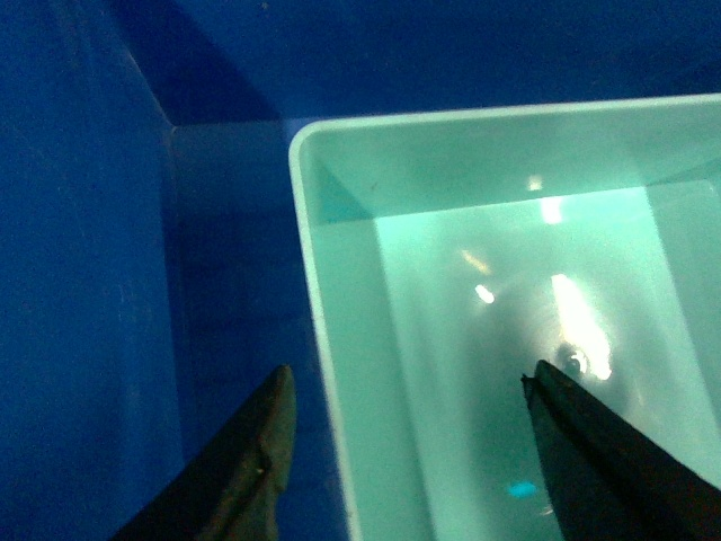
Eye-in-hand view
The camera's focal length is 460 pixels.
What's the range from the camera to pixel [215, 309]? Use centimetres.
Approx. 25.3 centimetres.

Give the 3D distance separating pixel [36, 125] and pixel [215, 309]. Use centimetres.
Approx. 13.2 centimetres.

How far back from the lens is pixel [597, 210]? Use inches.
Approx. 12.0 inches.

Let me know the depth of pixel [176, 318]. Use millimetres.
Approx. 245 millimetres.

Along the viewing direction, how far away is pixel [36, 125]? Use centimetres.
Approx. 13.8 centimetres.

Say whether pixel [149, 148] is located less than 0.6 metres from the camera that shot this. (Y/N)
Y.

